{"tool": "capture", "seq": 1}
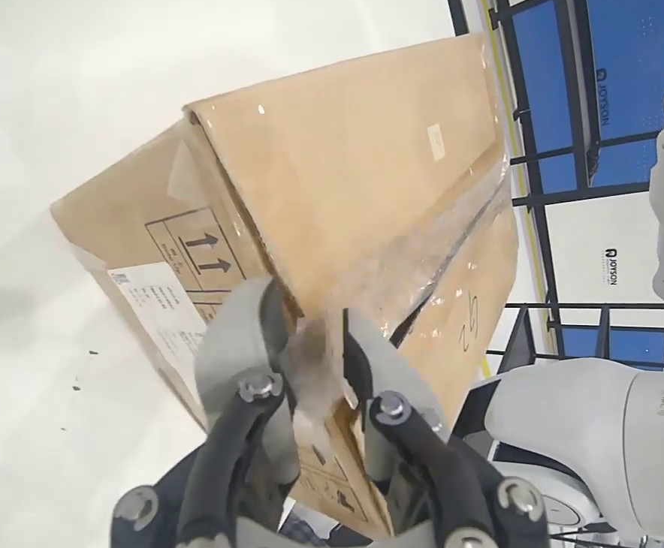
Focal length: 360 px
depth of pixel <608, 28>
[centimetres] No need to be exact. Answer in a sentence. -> The depth is 229 centimeters.
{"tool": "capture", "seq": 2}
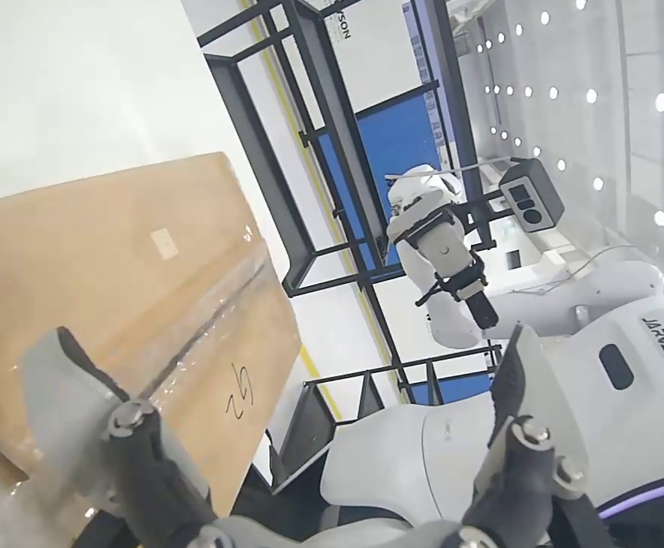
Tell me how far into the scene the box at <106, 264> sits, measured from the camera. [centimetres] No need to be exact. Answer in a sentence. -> The box at <106, 264> sits about 21 centimeters away.
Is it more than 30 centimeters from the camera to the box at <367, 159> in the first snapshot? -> Nope
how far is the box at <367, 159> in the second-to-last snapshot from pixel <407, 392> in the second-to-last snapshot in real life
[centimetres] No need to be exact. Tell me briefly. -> approx 11 centimeters
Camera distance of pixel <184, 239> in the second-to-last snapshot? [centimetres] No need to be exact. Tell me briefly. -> About 14 centimeters.
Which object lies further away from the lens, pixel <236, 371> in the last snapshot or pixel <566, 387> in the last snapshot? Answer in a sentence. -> Pixel <566, 387> in the last snapshot, it's more distant.
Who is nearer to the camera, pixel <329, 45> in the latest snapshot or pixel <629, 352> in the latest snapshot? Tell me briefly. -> pixel <629, 352> in the latest snapshot
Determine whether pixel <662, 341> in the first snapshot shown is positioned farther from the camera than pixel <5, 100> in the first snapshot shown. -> Yep
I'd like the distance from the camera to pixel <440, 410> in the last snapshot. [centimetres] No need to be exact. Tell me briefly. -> About 54 centimeters.
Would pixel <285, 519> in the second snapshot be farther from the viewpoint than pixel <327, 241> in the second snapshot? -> Nope
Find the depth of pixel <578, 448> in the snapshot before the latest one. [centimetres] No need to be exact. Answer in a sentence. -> It's roughly 43 centimeters from the lens.
